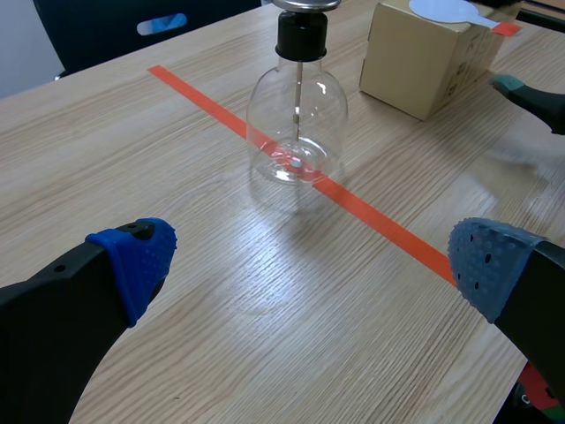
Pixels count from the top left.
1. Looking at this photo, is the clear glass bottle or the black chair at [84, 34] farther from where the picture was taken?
black chair
